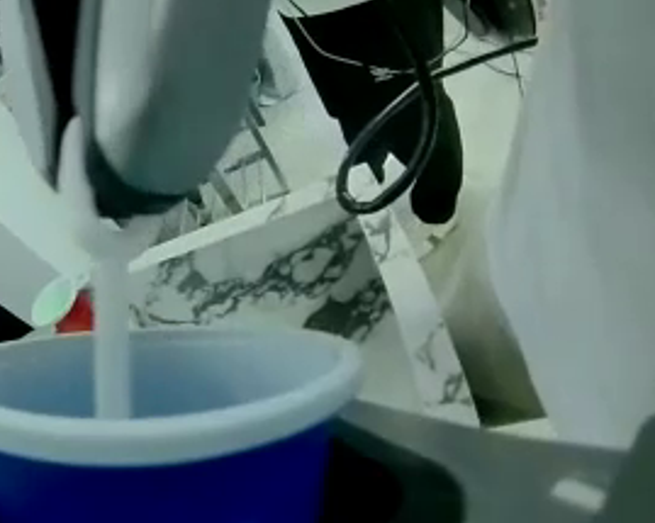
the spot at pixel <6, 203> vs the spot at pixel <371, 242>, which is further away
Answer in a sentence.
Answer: Looking at the spot at pixel <6, 203> and the spot at pixel <371, 242>, the one further back is the spot at pixel <6, 203>.
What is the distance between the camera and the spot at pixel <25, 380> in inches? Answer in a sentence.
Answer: From where the picture was taken, the spot at pixel <25, 380> is about 3.4 inches away.
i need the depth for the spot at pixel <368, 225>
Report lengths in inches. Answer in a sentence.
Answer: The range from the camera to the spot at pixel <368, 225> is 13.8 inches.
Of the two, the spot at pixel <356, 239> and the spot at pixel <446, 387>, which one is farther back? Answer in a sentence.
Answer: In this photo, of the spot at pixel <356, 239> and the spot at pixel <446, 387>, the more distant one is the spot at pixel <356, 239>.
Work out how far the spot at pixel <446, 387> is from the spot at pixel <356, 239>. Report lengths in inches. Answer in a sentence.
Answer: The estimated distance from the spot at pixel <356, 239> to the spot at pixel <446, 387> is 8.4 inches.
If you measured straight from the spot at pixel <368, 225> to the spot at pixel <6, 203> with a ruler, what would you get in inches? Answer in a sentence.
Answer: In the real scene, the spot at pixel <368, 225> and the spot at pixel <6, 203> are separated by 20.6 inches, point to point.
